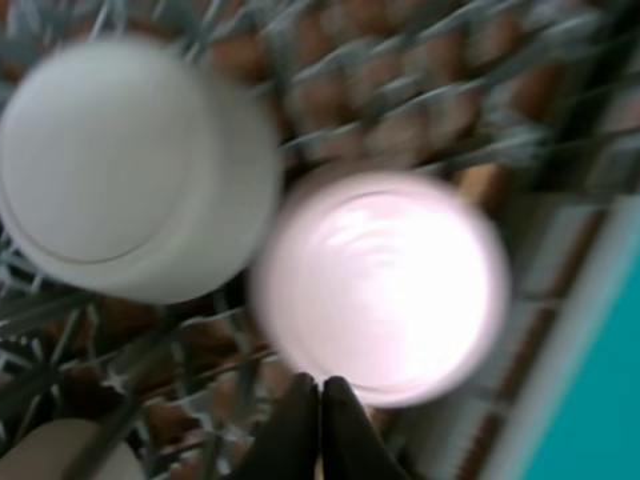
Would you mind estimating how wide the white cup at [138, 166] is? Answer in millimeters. The white cup at [138, 166]: about 111 mm.
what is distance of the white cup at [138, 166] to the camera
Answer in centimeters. Estimated at 14.9 cm.
